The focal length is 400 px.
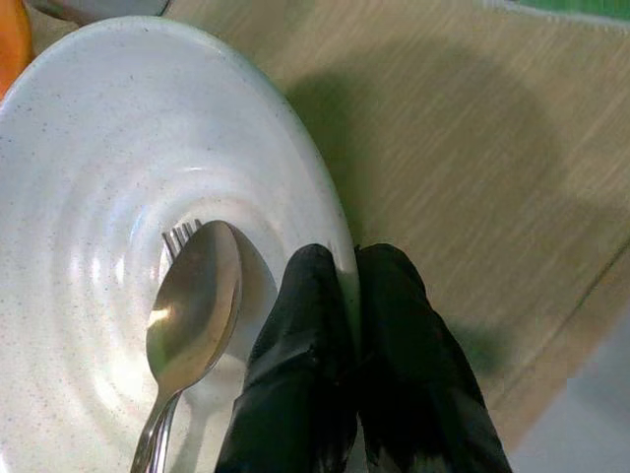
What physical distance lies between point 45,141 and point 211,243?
69 mm

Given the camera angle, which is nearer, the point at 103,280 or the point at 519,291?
the point at 519,291

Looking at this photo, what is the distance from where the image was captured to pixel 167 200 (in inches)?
6.26

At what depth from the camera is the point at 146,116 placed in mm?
141

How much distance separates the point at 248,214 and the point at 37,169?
8.1 centimetres

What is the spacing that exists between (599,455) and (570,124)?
0.093m

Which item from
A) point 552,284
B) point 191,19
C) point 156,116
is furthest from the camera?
point 191,19

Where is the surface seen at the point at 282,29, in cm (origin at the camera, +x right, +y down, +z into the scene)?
(-1.7, -10.5, 20.4)

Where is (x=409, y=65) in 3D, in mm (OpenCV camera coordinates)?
(37, -64, 152)

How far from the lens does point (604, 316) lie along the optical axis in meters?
0.107

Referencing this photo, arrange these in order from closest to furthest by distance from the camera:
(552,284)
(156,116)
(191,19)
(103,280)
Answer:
(552,284), (156,116), (103,280), (191,19)

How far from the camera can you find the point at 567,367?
0.354ft

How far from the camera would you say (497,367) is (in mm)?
114

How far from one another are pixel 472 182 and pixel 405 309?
7.7 cm

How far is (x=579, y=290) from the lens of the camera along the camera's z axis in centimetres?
11.1

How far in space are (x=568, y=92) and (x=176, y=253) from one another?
14.9 cm

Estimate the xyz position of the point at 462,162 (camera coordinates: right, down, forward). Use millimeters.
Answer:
(49, -24, 133)

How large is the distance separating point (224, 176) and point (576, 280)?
11.5cm

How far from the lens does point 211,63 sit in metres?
0.101

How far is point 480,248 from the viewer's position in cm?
12.4

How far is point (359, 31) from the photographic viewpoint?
0.171 m

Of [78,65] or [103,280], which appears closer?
[78,65]

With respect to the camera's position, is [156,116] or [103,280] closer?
[156,116]
